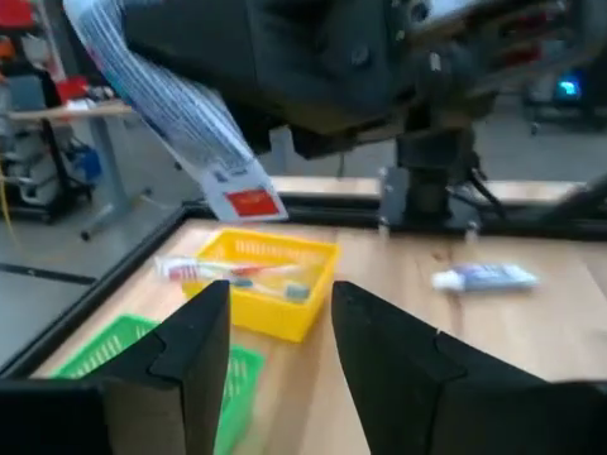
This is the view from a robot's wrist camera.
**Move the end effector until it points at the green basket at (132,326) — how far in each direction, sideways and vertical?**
In the wrist camera view, aligning the jaws with the green basket at (132,326) takes a move of 11.7cm to the left and 15.8cm down.

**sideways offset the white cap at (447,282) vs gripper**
The left-right offset of the white cap at (447,282) with respect to the end effector is 20.5cm to the right.

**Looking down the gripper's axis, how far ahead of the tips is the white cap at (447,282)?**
Moving straight along its axis, the tool tip reaches the level of the white cap at (447,282) after 29.9cm.

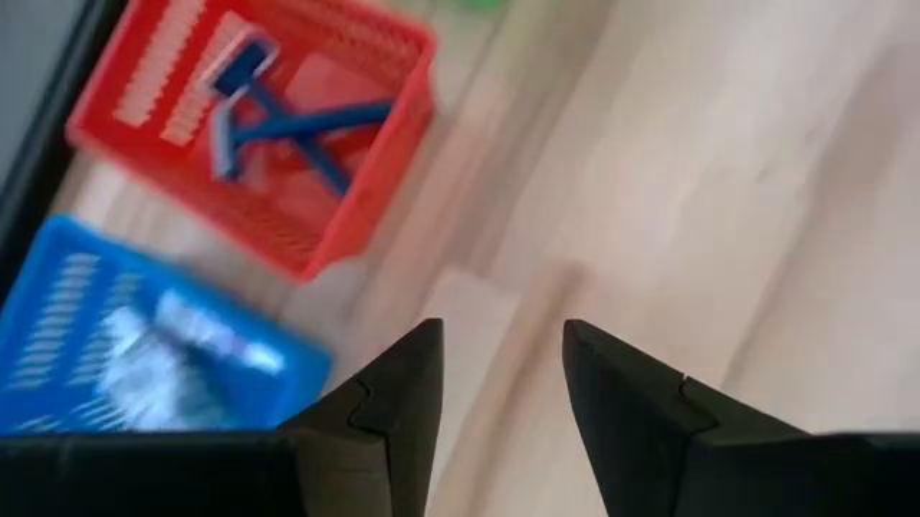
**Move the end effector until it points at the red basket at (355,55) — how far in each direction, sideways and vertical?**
In the wrist camera view, aligning the jaws with the red basket at (355,55) takes a move of 6.5cm to the left and 7.4cm up.

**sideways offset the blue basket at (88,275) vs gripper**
The left-right offset of the blue basket at (88,275) with respect to the end effector is 20.5cm to the left.

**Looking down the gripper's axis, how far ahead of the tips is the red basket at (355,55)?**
Moving straight along its axis, the tool tip reaches the level of the red basket at (355,55) after 15.6cm.

